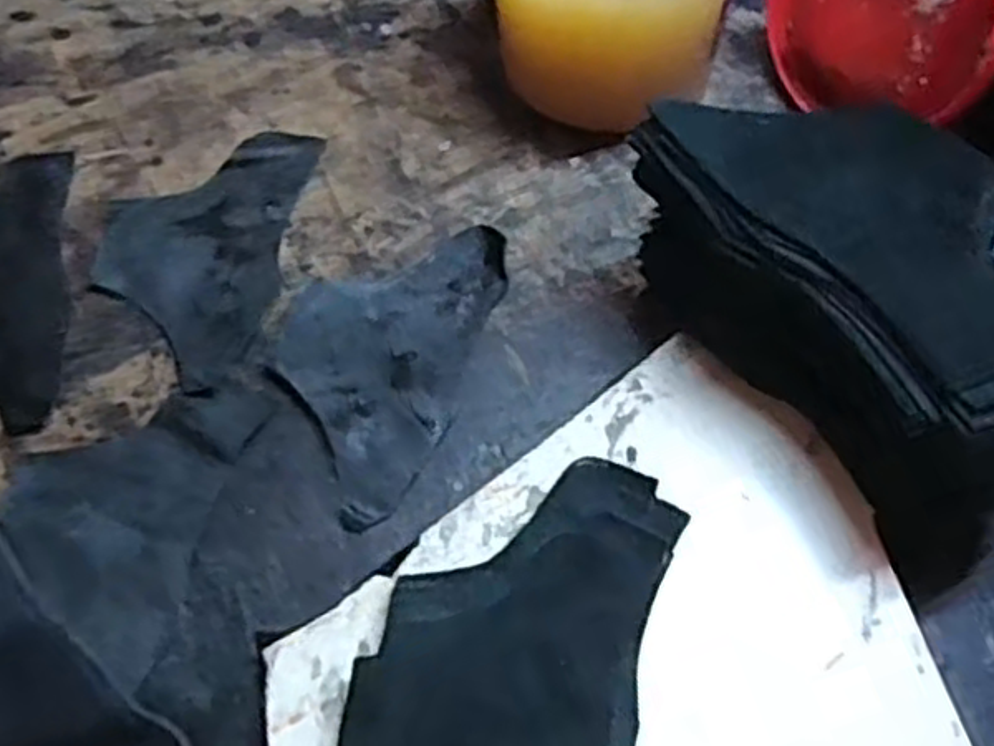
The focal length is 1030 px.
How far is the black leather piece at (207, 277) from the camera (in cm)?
45.7
